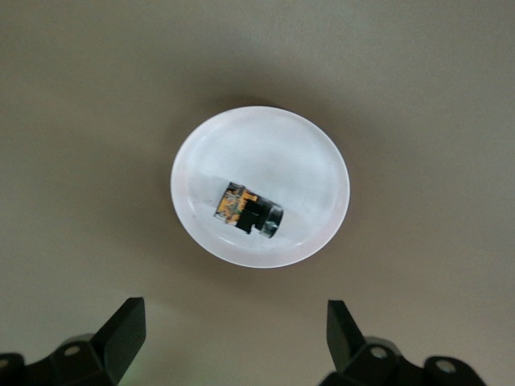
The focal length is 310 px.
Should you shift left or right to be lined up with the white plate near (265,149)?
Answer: right
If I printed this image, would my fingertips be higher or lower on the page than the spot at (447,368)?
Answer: higher
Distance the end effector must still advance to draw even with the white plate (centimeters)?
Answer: 16.2
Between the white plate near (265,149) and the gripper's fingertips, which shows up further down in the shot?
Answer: the gripper's fingertips
